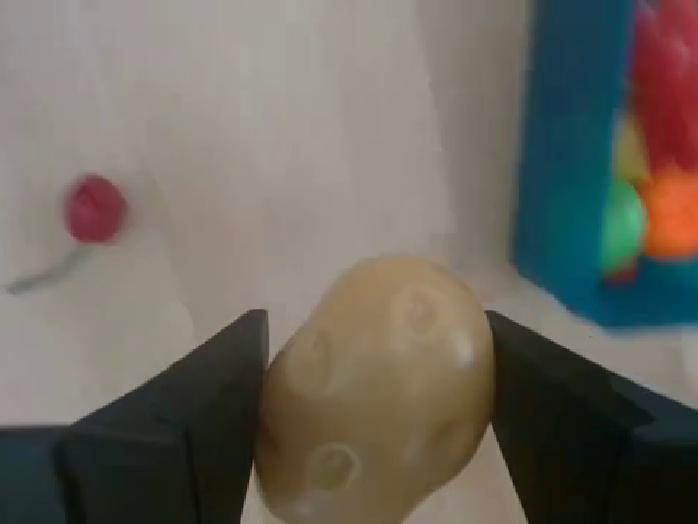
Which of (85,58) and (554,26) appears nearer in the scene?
(85,58)

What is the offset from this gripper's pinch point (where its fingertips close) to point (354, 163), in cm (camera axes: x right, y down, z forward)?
(-0.4, -6.6, 11.8)

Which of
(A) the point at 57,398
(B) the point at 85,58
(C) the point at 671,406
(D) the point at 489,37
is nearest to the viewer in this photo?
(C) the point at 671,406

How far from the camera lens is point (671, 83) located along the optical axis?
0.19 m

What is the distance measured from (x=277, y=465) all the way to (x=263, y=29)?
184mm

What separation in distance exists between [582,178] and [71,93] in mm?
220

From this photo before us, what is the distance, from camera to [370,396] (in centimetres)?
8.2

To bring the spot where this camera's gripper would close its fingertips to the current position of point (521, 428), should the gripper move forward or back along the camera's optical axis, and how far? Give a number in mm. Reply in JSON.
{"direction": "back", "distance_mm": 26}

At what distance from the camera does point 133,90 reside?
0.20 metres

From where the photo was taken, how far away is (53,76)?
0.19 metres

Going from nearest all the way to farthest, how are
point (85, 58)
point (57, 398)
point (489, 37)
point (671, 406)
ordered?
1. point (671, 406)
2. point (85, 58)
3. point (57, 398)
4. point (489, 37)

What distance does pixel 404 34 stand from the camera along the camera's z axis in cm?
22.2

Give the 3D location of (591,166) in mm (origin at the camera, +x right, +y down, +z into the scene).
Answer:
(102, -40, 200)

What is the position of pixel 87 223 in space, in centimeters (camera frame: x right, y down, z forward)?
(-10.6, -1.6, 18.5)

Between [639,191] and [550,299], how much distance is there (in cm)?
7.5

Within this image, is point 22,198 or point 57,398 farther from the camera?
point 57,398

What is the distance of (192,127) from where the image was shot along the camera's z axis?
0.20 m

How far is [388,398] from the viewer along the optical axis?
0.08 metres

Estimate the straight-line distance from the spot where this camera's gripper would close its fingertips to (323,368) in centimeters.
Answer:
2.7

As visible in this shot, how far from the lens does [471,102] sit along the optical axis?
23.8cm

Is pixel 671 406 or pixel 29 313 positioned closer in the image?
pixel 671 406

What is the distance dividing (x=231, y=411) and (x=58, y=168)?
0.562 feet

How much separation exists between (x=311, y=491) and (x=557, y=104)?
0.20 meters

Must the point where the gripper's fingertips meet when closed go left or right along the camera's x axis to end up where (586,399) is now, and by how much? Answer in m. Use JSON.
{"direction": "right", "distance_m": 0.026}

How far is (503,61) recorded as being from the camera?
0.780 ft

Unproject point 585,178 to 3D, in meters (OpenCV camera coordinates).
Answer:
(0.102, -0.036, 0.204)

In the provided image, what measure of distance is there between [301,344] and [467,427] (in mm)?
35
